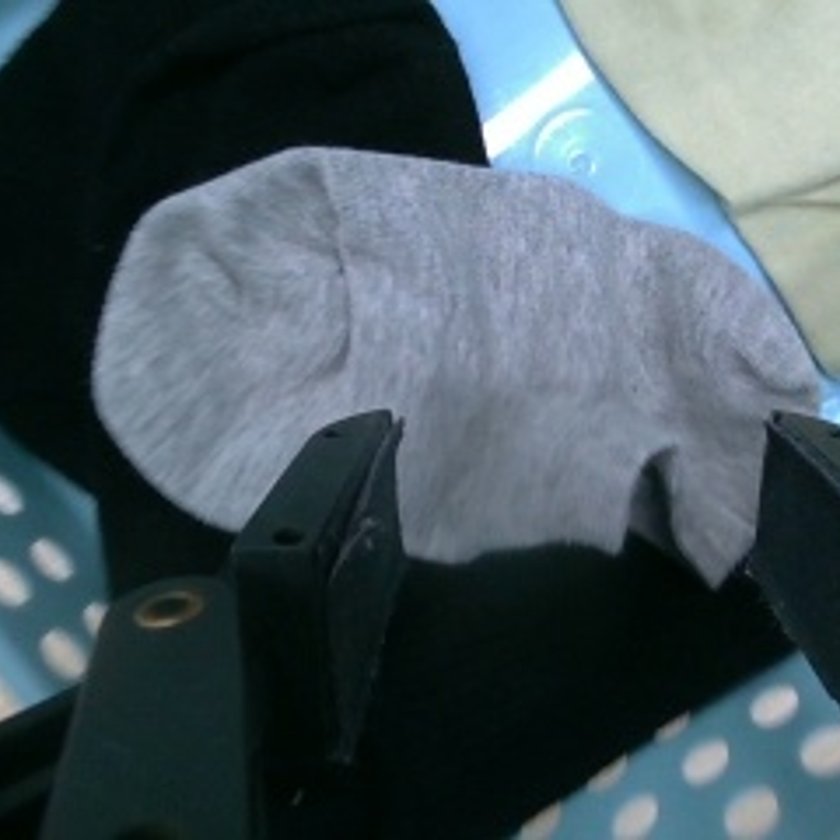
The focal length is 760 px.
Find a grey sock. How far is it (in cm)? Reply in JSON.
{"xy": [344, 285], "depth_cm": 14.4}
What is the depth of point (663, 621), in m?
0.145
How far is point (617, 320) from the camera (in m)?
0.153
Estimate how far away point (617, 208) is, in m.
0.176
